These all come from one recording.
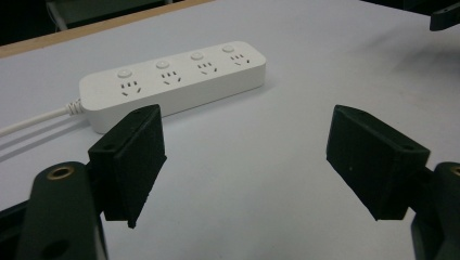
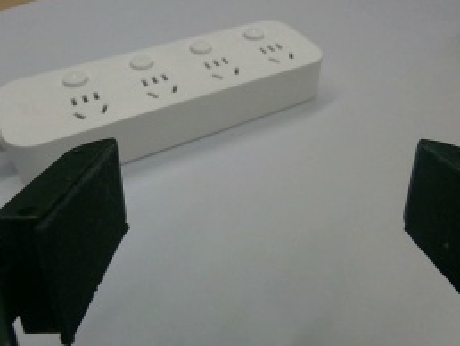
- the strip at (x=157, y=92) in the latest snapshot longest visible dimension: 19.3 cm
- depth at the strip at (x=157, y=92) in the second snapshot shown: 22.6 cm
